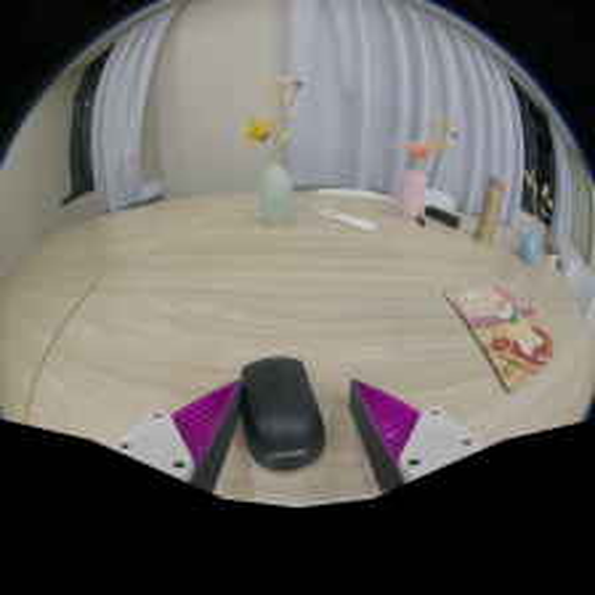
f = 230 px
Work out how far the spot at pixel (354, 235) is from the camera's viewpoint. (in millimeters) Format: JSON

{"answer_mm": 466}

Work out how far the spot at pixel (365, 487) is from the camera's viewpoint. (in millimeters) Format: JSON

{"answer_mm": 125}

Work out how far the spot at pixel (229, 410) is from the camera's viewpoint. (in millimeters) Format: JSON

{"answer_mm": 120}

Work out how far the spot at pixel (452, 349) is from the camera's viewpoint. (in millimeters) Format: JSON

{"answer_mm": 231}

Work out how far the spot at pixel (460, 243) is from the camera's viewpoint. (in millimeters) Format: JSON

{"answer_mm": 494}

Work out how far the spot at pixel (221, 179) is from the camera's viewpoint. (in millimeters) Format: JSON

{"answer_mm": 1052}

